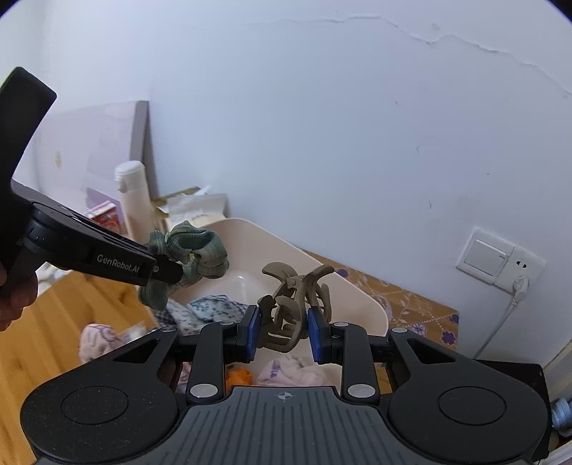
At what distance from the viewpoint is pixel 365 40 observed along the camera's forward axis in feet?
0.971

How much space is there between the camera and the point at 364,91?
34.4 cm

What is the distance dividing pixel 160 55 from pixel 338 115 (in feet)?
1.508

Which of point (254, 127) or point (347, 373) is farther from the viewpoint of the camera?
point (254, 127)

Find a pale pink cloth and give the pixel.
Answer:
(293,372)

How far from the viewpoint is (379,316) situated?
28.2 centimetres

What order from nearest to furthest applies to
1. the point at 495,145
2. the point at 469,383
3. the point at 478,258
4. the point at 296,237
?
the point at 469,383 < the point at 495,145 < the point at 478,258 < the point at 296,237

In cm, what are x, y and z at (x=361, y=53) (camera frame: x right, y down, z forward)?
(11.4, -29.9, 31.1)

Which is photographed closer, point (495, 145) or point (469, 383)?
point (469, 383)

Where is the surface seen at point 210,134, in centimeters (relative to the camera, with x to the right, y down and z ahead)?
(-16.2, -24.8, 51.4)

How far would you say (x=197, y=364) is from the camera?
0.068m

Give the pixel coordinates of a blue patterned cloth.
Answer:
(214, 311)

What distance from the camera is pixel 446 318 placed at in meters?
0.423

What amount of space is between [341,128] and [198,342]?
1.330 ft

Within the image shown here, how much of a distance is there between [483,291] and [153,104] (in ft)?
2.770

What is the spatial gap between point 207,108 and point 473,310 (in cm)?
67.5

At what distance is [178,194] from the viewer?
57.4cm

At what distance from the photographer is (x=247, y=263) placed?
435mm

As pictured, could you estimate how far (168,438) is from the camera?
0.040 meters
